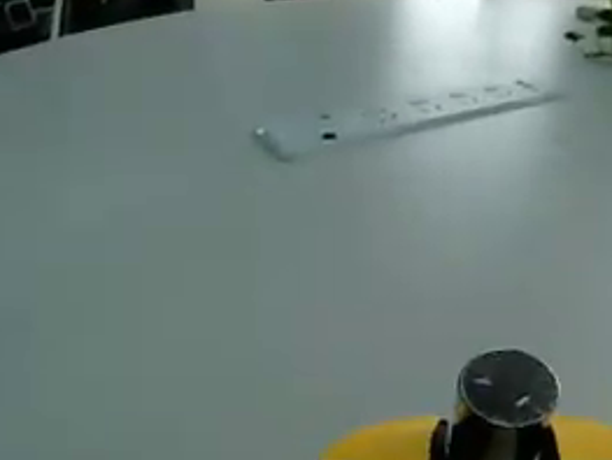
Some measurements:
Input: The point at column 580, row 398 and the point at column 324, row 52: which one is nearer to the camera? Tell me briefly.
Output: The closer one is the point at column 580, row 398.
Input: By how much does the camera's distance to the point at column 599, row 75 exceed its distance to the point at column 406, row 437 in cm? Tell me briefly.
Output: By about 37.2 cm.
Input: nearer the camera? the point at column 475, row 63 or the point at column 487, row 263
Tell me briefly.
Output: the point at column 487, row 263
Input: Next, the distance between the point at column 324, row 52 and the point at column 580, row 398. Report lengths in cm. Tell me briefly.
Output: About 45.5 cm, straight-line.
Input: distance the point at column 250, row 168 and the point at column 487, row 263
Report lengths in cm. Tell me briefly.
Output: The distance is about 15.4 cm.
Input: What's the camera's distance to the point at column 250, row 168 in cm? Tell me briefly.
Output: I'd say 29.8 cm.
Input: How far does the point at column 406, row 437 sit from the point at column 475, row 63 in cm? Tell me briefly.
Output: That's roughly 47.3 cm.
